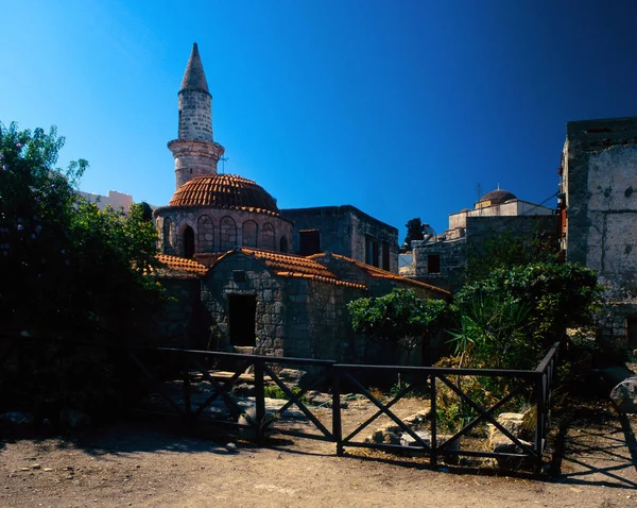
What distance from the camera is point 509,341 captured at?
27.3 feet

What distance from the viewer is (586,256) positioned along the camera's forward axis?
15531 mm

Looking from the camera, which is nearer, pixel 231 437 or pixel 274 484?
pixel 274 484

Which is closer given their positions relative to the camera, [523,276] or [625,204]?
[523,276]

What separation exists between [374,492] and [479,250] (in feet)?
57.7

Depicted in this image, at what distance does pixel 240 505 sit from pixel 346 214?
779 inches

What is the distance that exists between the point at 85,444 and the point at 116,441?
14.7 inches

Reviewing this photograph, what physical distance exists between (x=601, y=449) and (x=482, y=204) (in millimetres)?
37169

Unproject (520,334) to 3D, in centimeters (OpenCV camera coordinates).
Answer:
(355, 141, 846)

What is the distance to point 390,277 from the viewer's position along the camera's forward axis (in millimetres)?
15852

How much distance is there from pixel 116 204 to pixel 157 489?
3388cm

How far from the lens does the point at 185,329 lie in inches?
550

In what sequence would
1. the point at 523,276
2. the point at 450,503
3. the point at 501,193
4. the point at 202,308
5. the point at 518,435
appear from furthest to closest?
the point at 501,193 → the point at 202,308 → the point at 523,276 → the point at 518,435 → the point at 450,503

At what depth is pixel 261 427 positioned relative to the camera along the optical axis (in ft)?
21.1

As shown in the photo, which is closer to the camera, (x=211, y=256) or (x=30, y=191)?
(x=30, y=191)

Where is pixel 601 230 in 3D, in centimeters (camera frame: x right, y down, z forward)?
(903, -76, 1538)

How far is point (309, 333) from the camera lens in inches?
502

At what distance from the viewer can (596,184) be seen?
1538 centimetres

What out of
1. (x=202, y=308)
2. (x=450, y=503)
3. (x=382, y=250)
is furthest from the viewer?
(x=382, y=250)

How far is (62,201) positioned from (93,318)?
231 cm

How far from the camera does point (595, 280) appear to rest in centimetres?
995

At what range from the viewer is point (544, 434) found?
18.9 ft

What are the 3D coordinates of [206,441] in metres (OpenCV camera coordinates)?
(-1.54, 2.57, 6.61)
